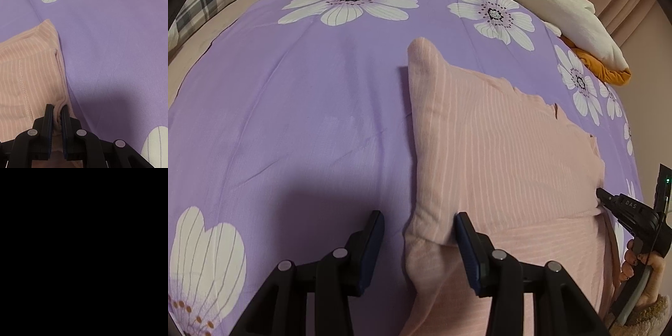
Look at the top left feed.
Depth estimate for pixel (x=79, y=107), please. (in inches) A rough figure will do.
It's roughly 5 in from the lens.
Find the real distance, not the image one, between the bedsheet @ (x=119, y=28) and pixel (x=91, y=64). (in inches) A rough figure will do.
Roughly 3 in in a straight line.
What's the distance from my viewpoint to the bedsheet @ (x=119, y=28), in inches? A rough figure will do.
6 in or so.
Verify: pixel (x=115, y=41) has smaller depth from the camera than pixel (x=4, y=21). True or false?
true
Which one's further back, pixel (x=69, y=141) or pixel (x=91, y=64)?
It's pixel (x=91, y=64).
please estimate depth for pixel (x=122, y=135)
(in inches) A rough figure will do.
It's 4 in away.
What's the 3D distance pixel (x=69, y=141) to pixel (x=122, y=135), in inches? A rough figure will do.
Around 2 in.
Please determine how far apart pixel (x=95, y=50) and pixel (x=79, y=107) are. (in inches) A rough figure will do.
That's roughly 3 in.
